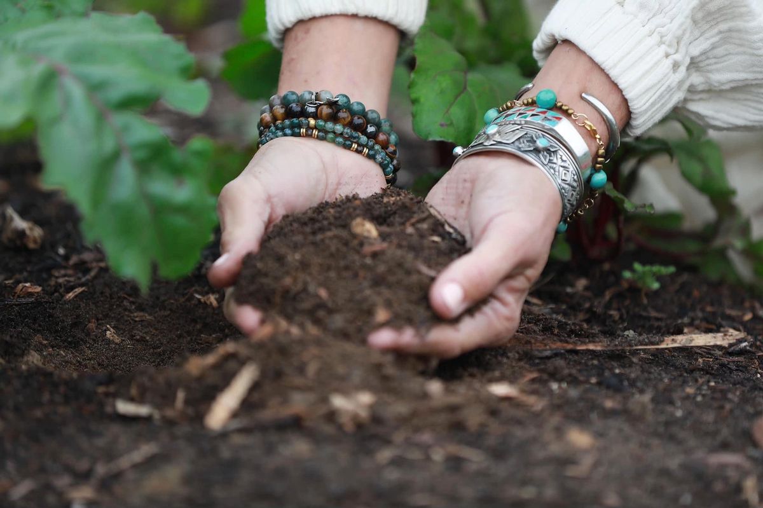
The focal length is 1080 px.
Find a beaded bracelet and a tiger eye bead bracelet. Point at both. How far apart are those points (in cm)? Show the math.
Beaded bracelet: at (580, 121), depth: about 52.1 cm
Tiger eye bead bracelet: at (332, 125), depth: about 53.3 cm
Offset in the image plane: about 12.0 cm
Depth offset = 53.3 - 52.1 = 1.2 cm
Straight-line distance = sqrt(offset in the image plane^2 + depth offset^2) = sqrt(12.0^2 + 1.2^2) = 12.1 cm
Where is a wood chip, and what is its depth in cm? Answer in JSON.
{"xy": [660, 346], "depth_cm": 52.1}
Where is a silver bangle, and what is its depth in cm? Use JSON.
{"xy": [535, 156], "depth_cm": 49.3}
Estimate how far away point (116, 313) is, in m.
0.547
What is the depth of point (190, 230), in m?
0.434
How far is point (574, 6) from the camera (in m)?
0.535
